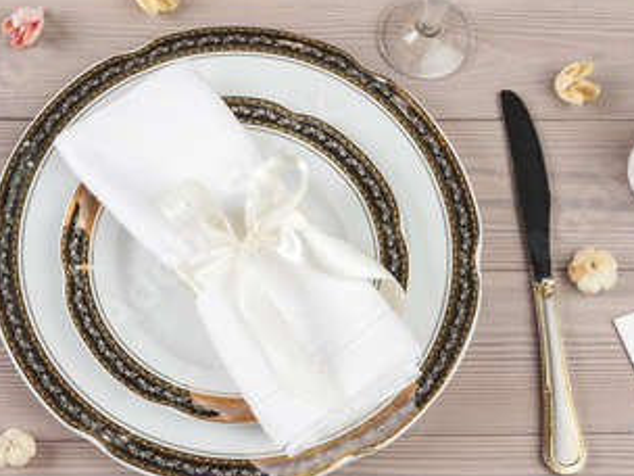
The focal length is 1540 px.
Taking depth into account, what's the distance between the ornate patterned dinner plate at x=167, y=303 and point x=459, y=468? 18.7 centimeters.
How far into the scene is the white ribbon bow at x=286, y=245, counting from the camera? 80.6 centimeters.
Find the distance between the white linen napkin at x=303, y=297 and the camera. 81.5 centimeters.
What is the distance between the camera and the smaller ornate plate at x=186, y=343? 85.4 centimeters.
